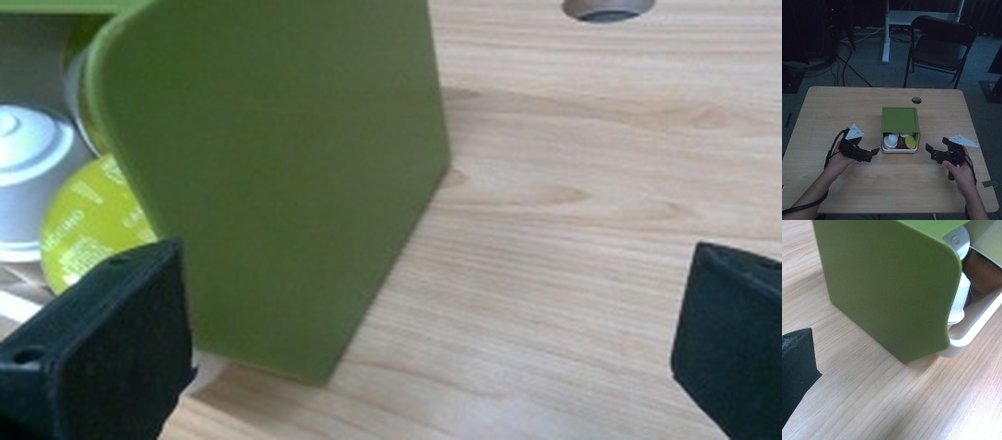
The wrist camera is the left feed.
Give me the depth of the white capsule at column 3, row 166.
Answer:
The white capsule at column 3, row 166 sits about 7 in away.
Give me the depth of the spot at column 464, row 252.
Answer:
The spot at column 464, row 252 sits about 9 in away.
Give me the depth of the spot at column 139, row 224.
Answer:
The spot at column 139, row 224 sits about 6 in away.
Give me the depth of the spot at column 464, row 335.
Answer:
The spot at column 464, row 335 sits about 8 in away.
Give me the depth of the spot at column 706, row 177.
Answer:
The spot at column 706, row 177 sits about 9 in away.
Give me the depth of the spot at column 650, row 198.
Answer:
The spot at column 650, row 198 sits about 9 in away.
